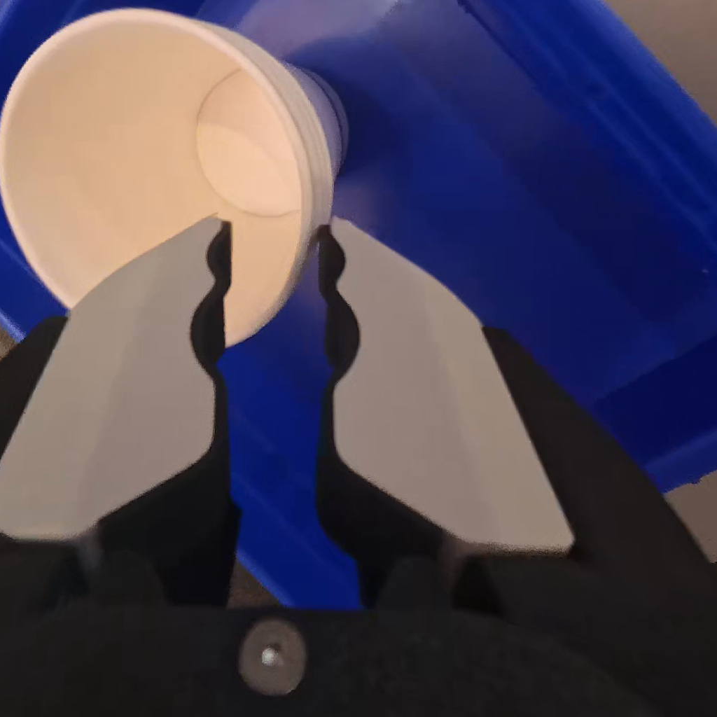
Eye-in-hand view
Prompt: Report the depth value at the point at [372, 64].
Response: 0.230 m from the camera.

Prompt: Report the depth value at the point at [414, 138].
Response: 0.244 m from the camera.

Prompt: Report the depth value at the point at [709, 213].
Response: 0.182 m from the camera.

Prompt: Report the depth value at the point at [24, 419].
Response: 0.072 m from the camera.

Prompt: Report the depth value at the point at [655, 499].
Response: 0.077 m from the camera.

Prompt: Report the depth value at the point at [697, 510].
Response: 0.319 m from the camera.

